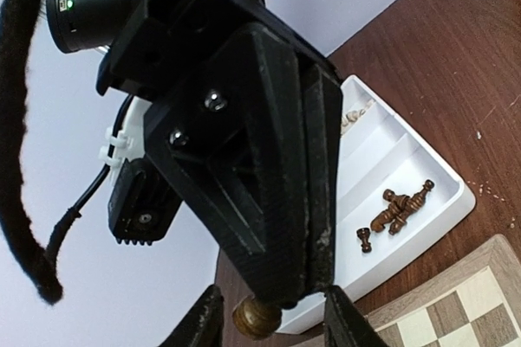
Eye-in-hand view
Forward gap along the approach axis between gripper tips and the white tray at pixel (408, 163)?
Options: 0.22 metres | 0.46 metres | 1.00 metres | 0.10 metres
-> 0.22 metres
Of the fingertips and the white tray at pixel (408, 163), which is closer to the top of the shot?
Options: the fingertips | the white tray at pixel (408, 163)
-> the white tray at pixel (408, 163)
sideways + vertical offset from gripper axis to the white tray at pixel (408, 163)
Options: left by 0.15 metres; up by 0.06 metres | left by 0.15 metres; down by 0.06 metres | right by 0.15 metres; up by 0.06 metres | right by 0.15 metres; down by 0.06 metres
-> right by 0.15 metres; down by 0.06 metres
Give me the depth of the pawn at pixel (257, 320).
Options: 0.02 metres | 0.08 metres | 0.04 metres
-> 0.08 metres
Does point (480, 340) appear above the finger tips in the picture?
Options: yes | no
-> no
